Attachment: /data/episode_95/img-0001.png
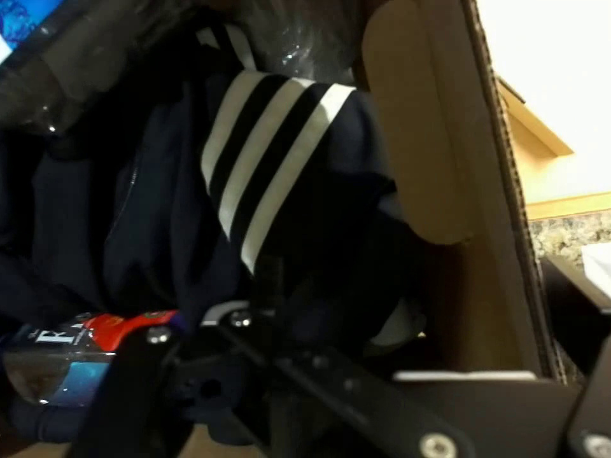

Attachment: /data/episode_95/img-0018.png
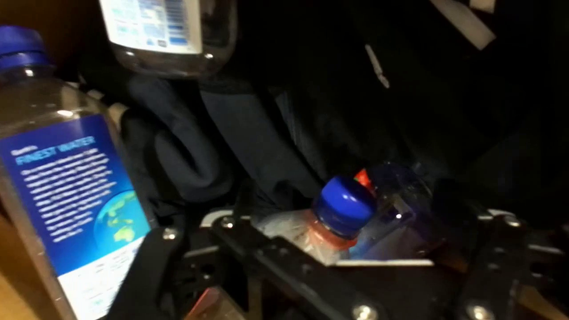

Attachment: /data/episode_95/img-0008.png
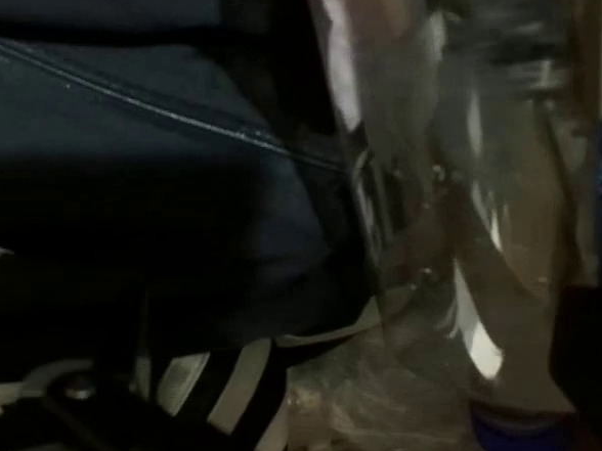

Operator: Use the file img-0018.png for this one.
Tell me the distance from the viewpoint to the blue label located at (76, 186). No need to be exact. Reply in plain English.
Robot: Approximately 7 in.
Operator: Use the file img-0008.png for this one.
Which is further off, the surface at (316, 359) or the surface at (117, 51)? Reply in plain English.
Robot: I think the surface at (316, 359).
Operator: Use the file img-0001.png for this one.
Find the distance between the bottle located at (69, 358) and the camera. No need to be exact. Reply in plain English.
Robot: The depth is 13 in.
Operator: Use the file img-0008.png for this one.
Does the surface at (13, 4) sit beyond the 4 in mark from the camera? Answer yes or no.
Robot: yes
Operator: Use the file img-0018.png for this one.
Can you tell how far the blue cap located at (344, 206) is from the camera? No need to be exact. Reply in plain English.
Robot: 7 in or so.
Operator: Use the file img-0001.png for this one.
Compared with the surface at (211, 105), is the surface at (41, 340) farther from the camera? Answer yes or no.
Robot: yes
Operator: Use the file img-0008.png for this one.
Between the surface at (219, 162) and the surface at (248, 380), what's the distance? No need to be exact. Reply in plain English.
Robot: Approximately 3 in.
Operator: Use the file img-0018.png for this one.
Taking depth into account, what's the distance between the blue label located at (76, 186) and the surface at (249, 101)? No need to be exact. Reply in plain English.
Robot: It comes to 4 in.
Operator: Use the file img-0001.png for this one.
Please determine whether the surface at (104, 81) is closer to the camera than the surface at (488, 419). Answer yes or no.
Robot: no
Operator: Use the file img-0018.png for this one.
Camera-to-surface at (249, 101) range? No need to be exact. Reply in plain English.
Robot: 8 in.
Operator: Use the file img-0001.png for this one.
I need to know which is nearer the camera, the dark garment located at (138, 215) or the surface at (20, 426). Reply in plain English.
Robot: The nearer one is the dark garment located at (138, 215).
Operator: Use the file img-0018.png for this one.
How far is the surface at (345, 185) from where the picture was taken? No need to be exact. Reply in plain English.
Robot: It's roughly 7 in from the lens.
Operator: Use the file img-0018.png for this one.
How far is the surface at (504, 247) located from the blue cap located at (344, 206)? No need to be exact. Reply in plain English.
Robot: They're about 3 in apart.
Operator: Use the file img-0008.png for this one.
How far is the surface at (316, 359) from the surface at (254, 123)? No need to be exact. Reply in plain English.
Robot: That's roughly 3 in.
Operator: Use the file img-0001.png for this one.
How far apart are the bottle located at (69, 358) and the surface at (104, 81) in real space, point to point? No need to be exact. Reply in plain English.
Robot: Just about 8 in.
